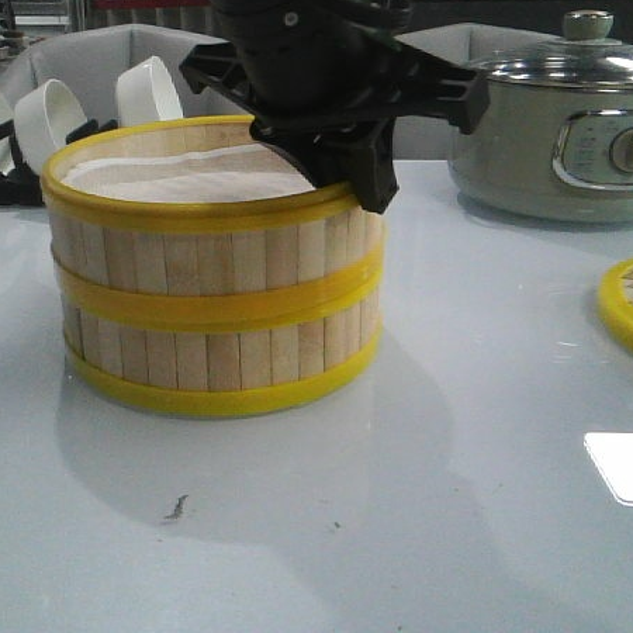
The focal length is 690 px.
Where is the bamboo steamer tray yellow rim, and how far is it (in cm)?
(206, 218), 35.1 cm
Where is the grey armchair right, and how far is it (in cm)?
(417, 138), 108.2 cm
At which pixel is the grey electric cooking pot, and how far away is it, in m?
(585, 127), 0.628 m
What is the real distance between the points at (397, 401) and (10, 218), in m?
0.503
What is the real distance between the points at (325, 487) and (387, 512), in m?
0.034
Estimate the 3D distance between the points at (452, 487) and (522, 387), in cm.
11.4
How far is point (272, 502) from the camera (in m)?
0.342
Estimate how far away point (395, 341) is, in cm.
48.9
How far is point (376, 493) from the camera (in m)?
0.347
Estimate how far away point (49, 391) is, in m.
0.433
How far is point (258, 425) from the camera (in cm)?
40.0
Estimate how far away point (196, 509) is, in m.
0.338
